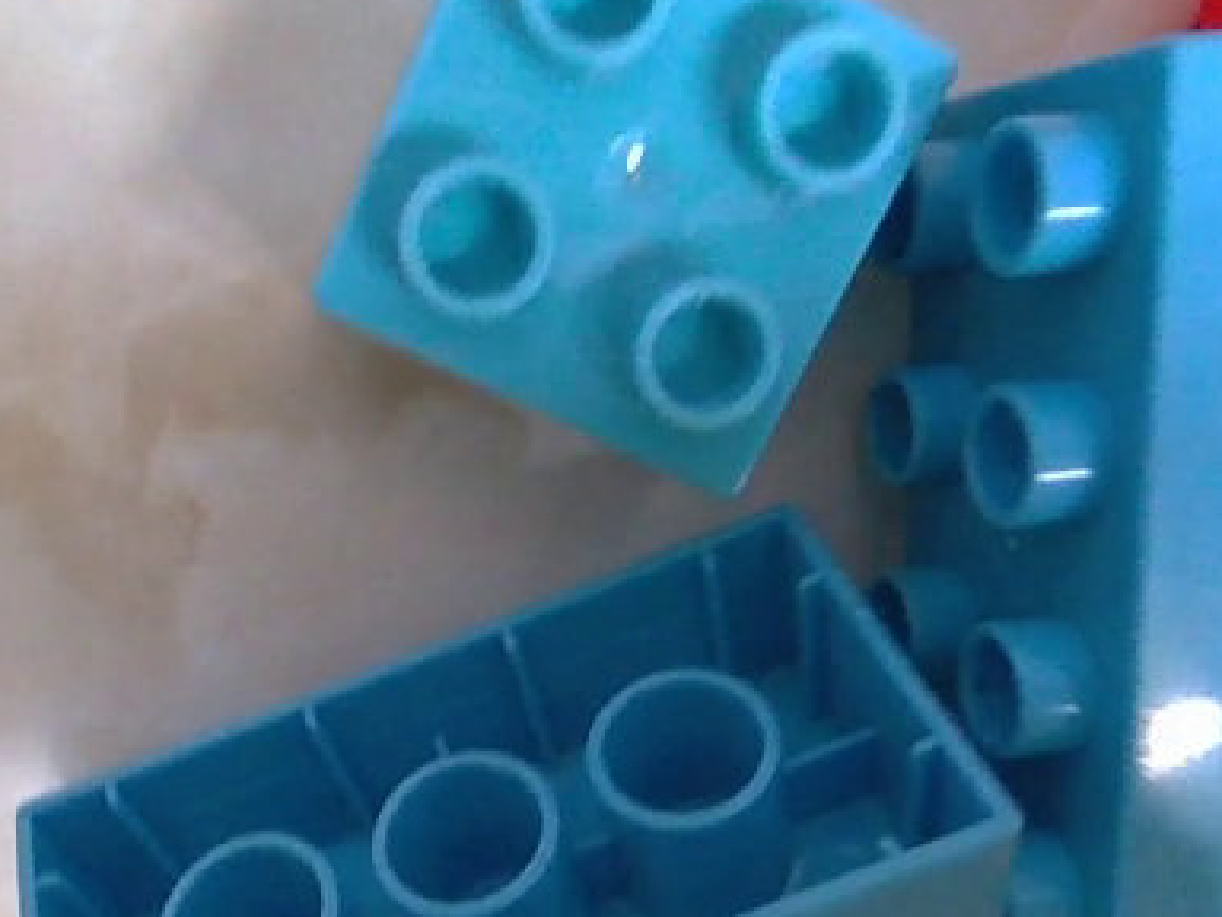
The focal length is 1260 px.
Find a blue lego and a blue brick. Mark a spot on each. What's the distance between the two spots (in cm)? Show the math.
Blue lego: at (653, 128), depth ≈ 7.7 cm
Blue brick: at (1185, 249), depth ≈ 7.1 cm
Gap across the image ≈ 3.1 cm
Depth gap = 7.7 − 7.1 = 0.6 cm
Distance = √(gap across the image² + depth gap²) = √(3.1² + 0.6²) = 3.2 cm
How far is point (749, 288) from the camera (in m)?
0.08
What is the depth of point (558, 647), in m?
0.10
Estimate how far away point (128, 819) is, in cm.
9.5
